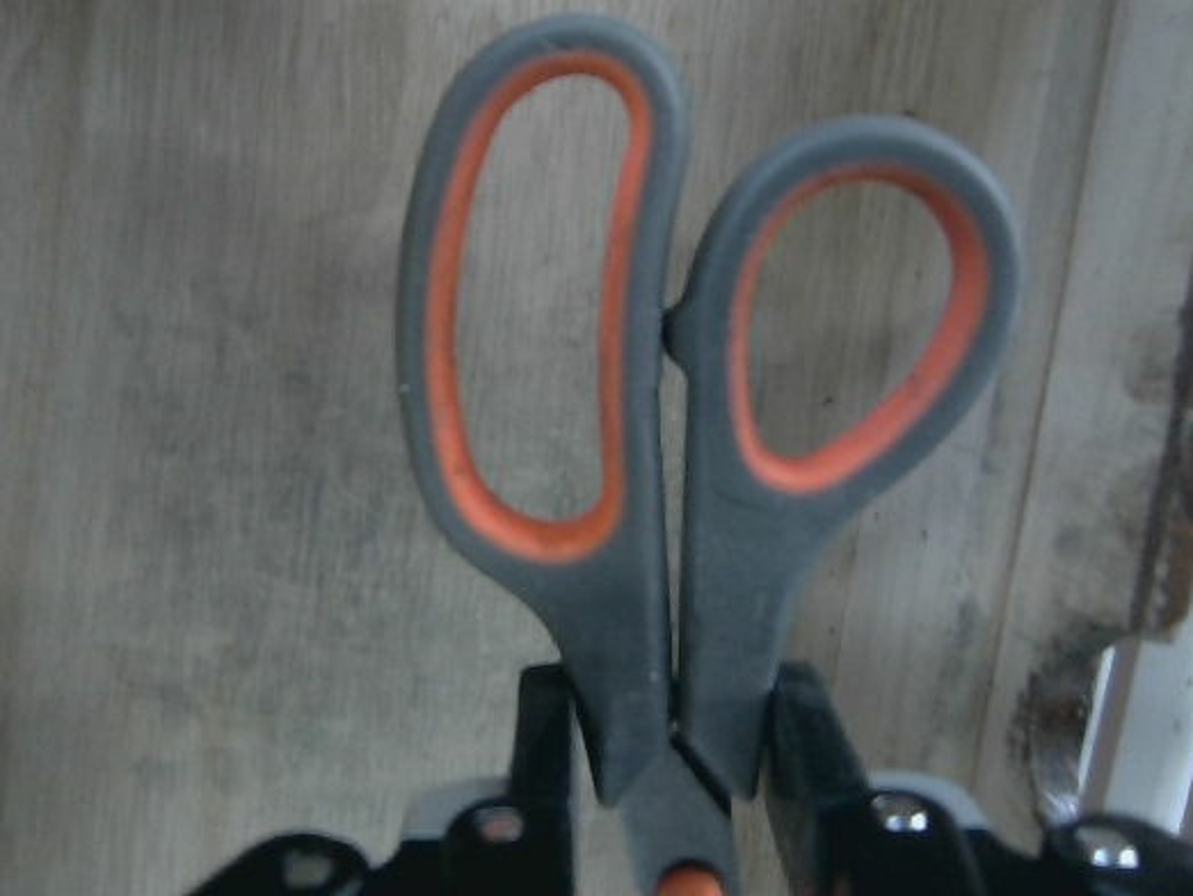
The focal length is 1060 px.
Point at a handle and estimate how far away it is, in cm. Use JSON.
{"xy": [588, 570], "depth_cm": 14.1}
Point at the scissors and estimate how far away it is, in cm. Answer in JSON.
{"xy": [673, 730], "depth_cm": 14.8}
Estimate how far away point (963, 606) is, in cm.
18.7
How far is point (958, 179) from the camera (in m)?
0.14
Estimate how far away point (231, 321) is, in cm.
18.6
